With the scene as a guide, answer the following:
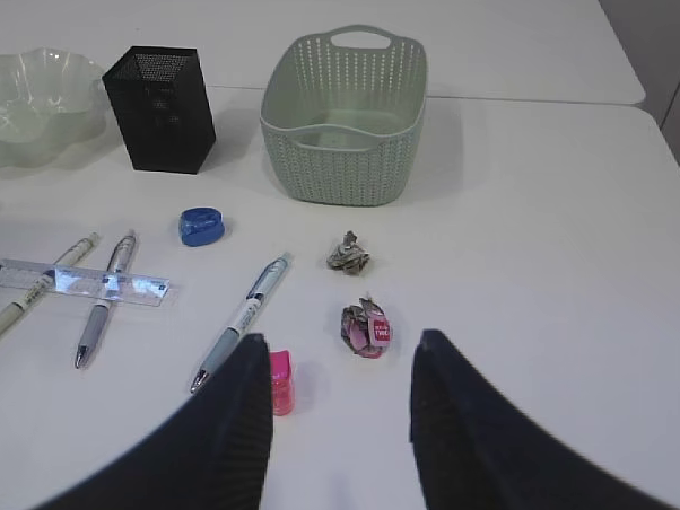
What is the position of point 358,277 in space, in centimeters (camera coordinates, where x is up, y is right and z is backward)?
(-1.9, 1.6, -48.5)

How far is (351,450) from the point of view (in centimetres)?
37.5

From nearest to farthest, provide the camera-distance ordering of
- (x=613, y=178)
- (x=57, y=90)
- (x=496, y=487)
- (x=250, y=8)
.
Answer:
(x=496, y=487)
(x=613, y=178)
(x=57, y=90)
(x=250, y=8)

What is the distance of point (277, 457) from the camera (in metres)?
0.374

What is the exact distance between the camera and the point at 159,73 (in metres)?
0.571

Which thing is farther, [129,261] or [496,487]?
[129,261]

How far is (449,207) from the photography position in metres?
0.547

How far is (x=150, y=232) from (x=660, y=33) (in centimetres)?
108.9

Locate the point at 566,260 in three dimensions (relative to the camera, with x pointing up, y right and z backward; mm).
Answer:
(-4, 200, -491)

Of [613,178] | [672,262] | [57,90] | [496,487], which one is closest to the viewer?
[496,487]

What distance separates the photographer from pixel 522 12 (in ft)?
2.850

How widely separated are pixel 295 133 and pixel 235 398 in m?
0.420

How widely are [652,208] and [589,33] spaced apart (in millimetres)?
398

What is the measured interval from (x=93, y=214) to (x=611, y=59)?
0.685 m

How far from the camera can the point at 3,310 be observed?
1.500 feet

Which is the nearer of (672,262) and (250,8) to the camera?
(672,262)

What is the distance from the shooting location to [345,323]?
1.411 feet

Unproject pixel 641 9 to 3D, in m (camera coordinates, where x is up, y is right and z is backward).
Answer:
(0.485, 0.594, -1.079)

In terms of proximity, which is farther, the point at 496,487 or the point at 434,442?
the point at 434,442

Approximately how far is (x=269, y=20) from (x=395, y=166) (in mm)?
498

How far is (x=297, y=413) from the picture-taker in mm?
396

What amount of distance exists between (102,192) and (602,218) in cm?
50.1

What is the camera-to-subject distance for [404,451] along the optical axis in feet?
1.226
